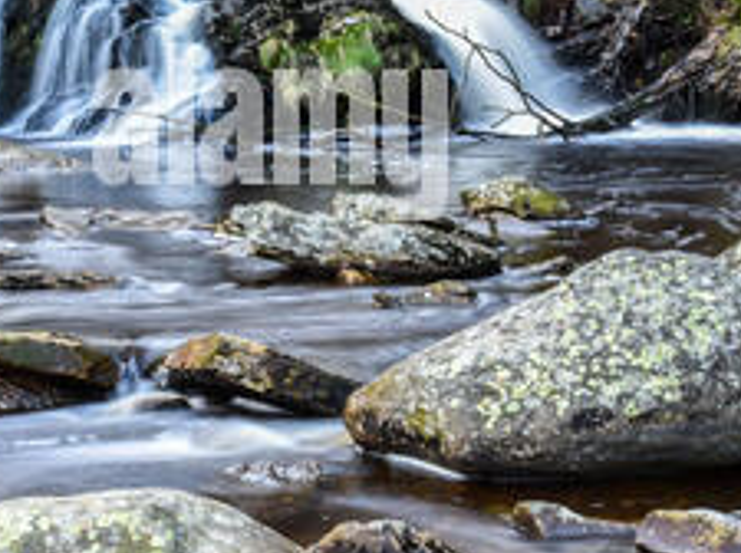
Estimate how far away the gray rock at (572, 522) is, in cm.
362.1
